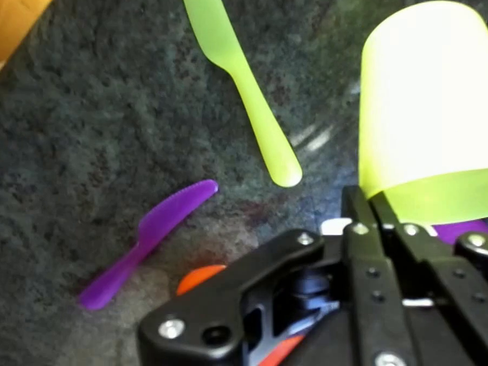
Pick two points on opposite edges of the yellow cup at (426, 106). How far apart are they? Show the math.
Real span ≈ 10.4 cm
Edge pixels: (385, 19), (478, 218)
Span in pixels = √((478 - 385)² + (218 - 19)²) = 220 px
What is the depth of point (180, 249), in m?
0.322
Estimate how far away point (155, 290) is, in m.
0.346
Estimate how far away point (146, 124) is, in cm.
26.3
